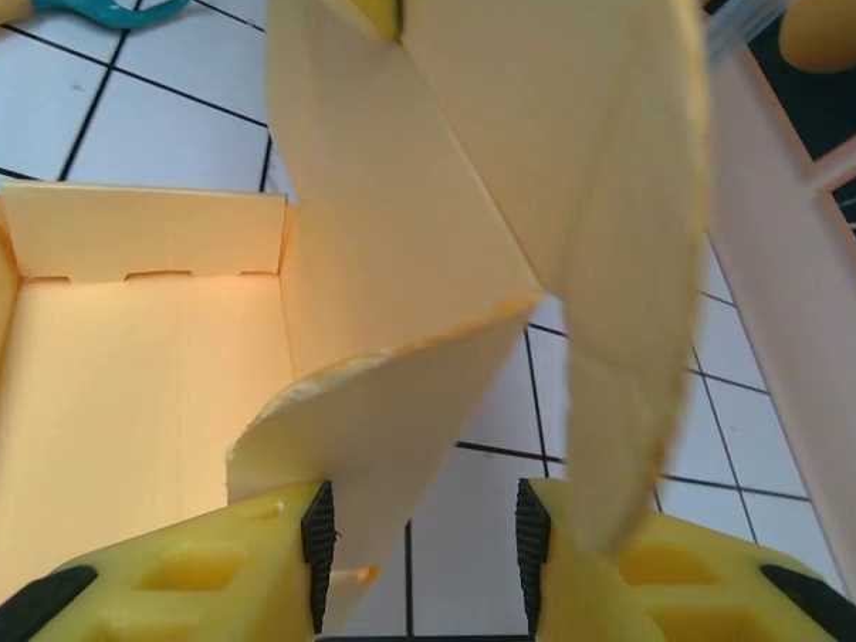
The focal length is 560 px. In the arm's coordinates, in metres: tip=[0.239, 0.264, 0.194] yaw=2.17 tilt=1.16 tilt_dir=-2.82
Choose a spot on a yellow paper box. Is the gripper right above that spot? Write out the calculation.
Yellow paper box: at (94, 436)
Where the gripper would land: (184, 624)
Error right in the image ~ -0.052 m
Error up in the image ~ 0.056 m
Image right, in the arm's axes = (cos(yaw), sin(yaw)) = (cos(2.17), sin(2.17)) = (-0.564, 0.826)
Image up, in the arm's axes = (-sin(yaw), cos(yaw)) = (-0.826, -0.564)
Move = error right * image right + error up * image up = -0.052 * (-0.564, 0.826) + 0.056 * (-0.826, -0.564) = (-0.017, -0.075) m
Target = tip + move = (0.239, 0.264) + (-0.017, -0.075) = (0.222, 0.189) m
Length of the move = sqrt((-0.017)**2 + (-0.075)**2) = 0.077 m
Lined up (within 0.02 m)? 0.077 >= 0.02, so no
